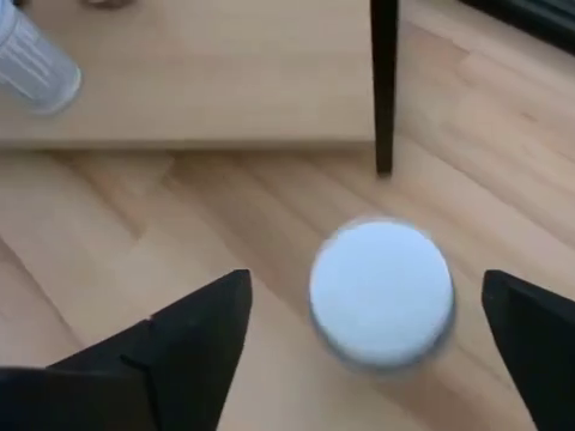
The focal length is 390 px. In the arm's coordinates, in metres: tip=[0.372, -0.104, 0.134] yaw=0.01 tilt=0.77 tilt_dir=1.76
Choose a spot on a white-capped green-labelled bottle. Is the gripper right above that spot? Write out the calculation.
White-capped green-labelled bottle: at (381, 289)
Where the gripper would land: (379, 302)
Offset right in the image ≈ 0.001 m
Offset up in the image ≈ 0.005 m
Image right, in the arm's axes = (cos(yaw), sin(yaw)) = (cos(0.01), sin(0.01)) = (1.000, 0.010)
Image up, in the arm's axes = (-sin(yaw), cos(yaw)) = (-0.010, 1.000)
Move = offset right × image right + offset up × image up = 0.001 × (1.000, 0.010) + 0.005 × (-0.010, 1.000) = (0.001, 0.005) m
New position = tip + move = (0.372, -0.104) + (0.001, 0.005) = (0.373, -0.099) m
Length of the move = √(0.001² + 0.005²) = 0.005 m
Lined up (within 0.02 m)? 0.005 < 0.02, so yes
